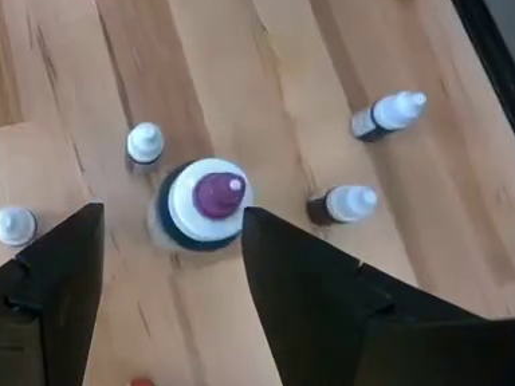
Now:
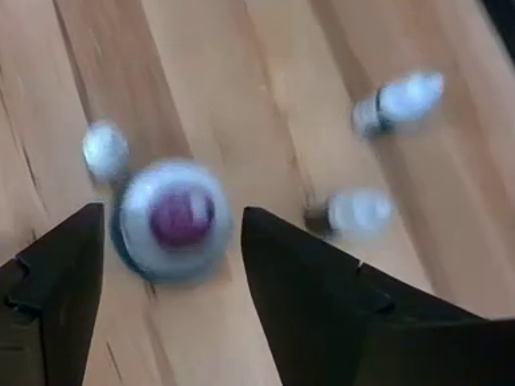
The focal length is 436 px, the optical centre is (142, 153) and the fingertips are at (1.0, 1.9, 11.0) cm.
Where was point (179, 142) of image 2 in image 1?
[203, 142]
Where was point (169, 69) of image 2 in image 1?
[197, 79]
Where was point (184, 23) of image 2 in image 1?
[211, 41]
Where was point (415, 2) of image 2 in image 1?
[410, 29]
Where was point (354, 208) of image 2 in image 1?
[350, 200]
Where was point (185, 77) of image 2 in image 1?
[210, 87]
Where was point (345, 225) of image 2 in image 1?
[341, 215]
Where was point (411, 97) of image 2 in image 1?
[400, 111]
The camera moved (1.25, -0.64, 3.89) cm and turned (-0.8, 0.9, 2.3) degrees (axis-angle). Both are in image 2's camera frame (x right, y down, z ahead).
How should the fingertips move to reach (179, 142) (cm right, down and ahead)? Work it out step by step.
Same point in image 1: (203, 142)
Lens distortion: small
Corrected for the turn = (203, 142) rotated by (0.8, -0.9, -2.3) degrees = (195, 134)
Parallax in x = 195 - 179 = 16 px
Pixels from centre = 195 - 142 = 53 px
Depth = (focal length · move right - pixels from centre · move ahead) / parallax = (436 · 1.25 - 53 · 3.89) / 16 = (545 - 206.17) / 16 = 338.83 / 16 = 21.2 cm
Right of the camera = (x - centre x) · depth / focal length = (179 - 142) · 21.2 / 436 = 1.8 cm
Down from the camera = (y - centre y) · depth / focal length = (142 - 153) · 21.2 / 436 = -0.5 cm
Offset = (right, down, depth) - fingertips = (1.8, -0.5, 21.2) - (1.0, 1.9, 11.0) = (0.8, -2.4, 10.2) cm
Would closing now pinch that exact spot? no
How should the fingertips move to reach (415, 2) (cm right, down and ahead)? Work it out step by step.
Same point in image 1: (410, 29)
Lens distortion: small
Corrected for the turn = (410, 29) rotated by (0.8, -0.9, -2.3) degrees = (396, 13)
Parallax in x = 396 - 415 = -19 px
Pixels from centre = 396 - 142 = 254 px
Depth = (focal length · move right - pixels from centre · move ahead) / parallax = (436 · 1.25 - 254 · 3.89) / (-19) = (545 - 988.06) / (-19) = -443.06 / (-19) = 23.3 cm
Right of the camera ≈ 14.7 cm
Down from the camera ≈ -8.2 cm
Offset = (right, down, depth) - fingertips = (14.7, -8.2, 23.3) - (1.0, 1.9, 11.0) = (13.7, -10.1, 12.3) cm
Would closing now pinch that exact spot? no
